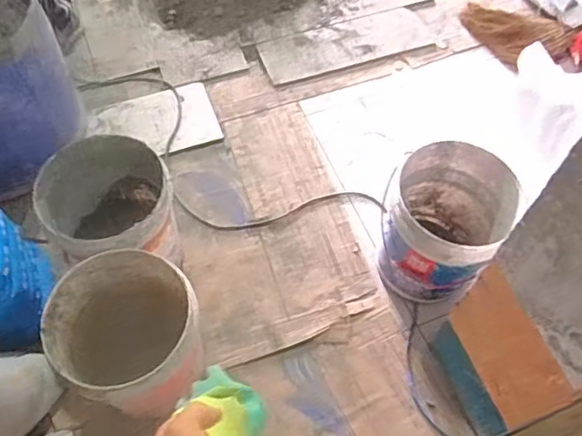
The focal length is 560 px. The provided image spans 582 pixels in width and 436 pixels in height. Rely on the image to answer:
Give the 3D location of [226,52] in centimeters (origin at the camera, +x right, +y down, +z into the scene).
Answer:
(-22.0, -56.0, 187.9)

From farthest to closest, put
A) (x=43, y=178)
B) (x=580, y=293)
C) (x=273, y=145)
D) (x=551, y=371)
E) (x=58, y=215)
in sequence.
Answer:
(x=273, y=145), (x=58, y=215), (x=43, y=178), (x=551, y=371), (x=580, y=293)

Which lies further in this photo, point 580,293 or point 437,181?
point 437,181

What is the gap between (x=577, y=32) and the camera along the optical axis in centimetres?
189.2

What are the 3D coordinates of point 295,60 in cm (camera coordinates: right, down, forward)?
(1.4, -54.1, 190.4)

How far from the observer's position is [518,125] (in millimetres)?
1217

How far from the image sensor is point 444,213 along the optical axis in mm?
1524

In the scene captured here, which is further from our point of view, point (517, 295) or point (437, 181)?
point (437, 181)

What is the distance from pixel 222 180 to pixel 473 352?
860 mm

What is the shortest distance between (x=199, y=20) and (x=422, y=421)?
145.2 cm

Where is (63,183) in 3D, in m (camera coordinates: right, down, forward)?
(-0.571, -0.087, 1.393)

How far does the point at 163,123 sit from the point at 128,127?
0.107 metres

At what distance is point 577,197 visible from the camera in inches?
29.66

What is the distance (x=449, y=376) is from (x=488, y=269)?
17.17 inches

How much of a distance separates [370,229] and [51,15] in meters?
1.196

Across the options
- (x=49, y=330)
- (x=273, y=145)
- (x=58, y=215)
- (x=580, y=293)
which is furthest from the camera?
(x=273, y=145)

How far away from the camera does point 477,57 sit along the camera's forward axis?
1.871 meters

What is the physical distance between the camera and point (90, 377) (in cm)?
122.0

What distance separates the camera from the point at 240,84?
1841mm

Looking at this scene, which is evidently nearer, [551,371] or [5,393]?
[551,371]

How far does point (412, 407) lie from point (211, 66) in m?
1.224

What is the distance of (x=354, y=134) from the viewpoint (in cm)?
177.5

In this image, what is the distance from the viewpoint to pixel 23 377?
1.208m
